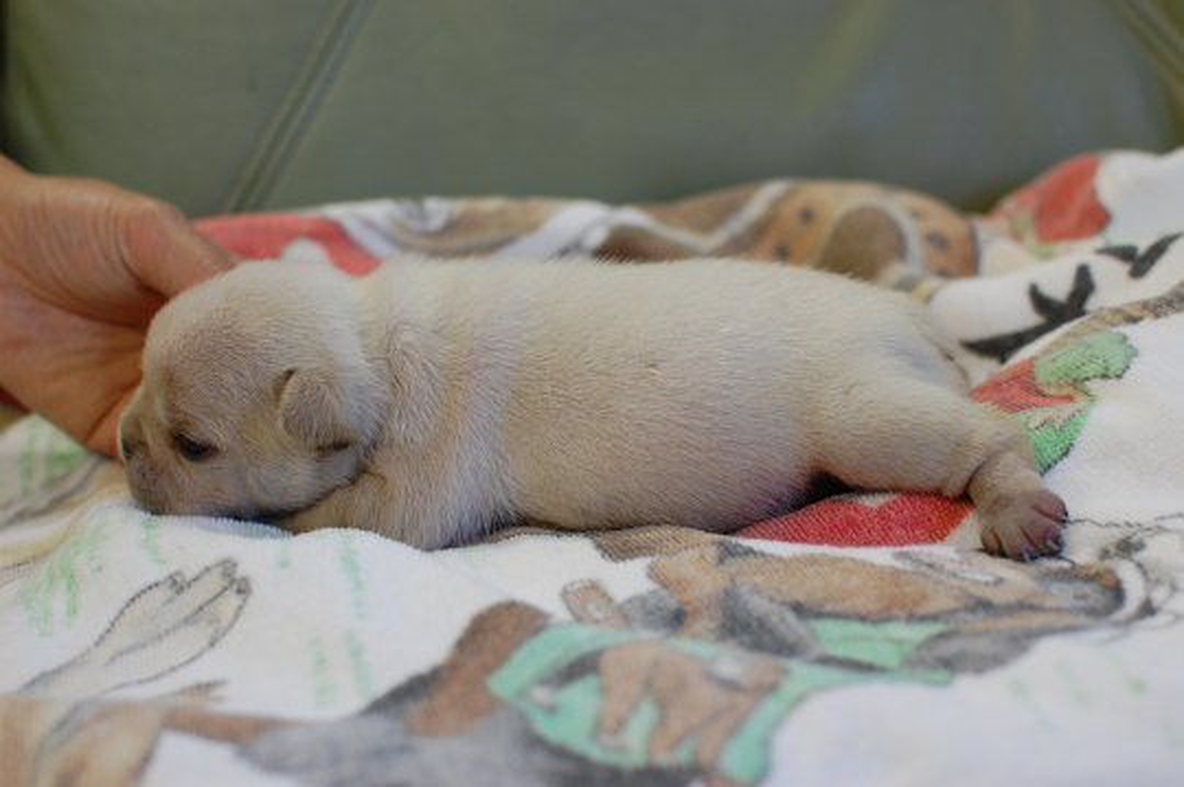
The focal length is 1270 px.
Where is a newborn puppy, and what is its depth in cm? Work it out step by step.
Location: (555, 397)
Edge pixels: (141, 391), (1016, 424)
Span in pixels = √((1016 − 141)² + (424 − 391)²) = 876 px
True span ≈ 18.0 cm
Distance = focal length × true span ÷ span in pixels = 1270 × 18.0 ÷ 876 = 26.1 cm
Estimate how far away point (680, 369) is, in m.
0.26
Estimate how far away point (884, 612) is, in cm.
21.0
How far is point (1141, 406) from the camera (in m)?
0.25
